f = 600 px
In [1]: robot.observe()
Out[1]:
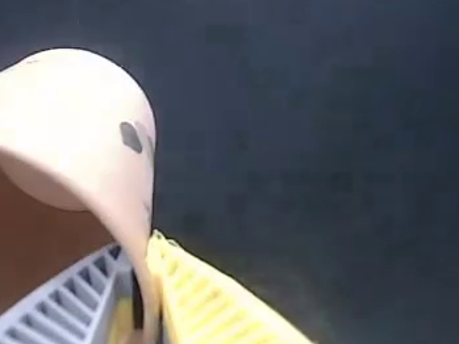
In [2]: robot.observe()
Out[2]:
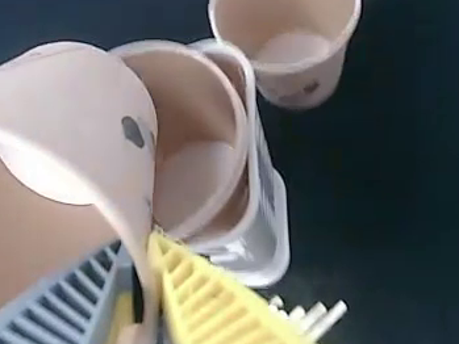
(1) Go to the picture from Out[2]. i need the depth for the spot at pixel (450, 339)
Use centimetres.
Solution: approximately 33.2 cm
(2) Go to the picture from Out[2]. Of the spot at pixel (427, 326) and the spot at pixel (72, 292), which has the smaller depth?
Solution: the spot at pixel (72, 292)
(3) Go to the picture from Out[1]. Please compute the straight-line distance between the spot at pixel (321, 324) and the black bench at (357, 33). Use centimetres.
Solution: approximately 16.0 cm
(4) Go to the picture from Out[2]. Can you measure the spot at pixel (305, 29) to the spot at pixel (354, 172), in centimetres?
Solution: approximately 9.6 cm
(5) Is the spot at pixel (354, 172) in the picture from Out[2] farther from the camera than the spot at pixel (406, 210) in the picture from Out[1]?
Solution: yep
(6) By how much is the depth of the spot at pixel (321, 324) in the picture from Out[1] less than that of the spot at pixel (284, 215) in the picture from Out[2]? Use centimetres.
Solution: 12.2 cm
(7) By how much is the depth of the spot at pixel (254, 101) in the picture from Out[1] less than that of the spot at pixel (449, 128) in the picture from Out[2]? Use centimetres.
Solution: 7.4 cm
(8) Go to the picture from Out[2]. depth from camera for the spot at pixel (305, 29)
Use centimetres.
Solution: approximately 38.3 cm
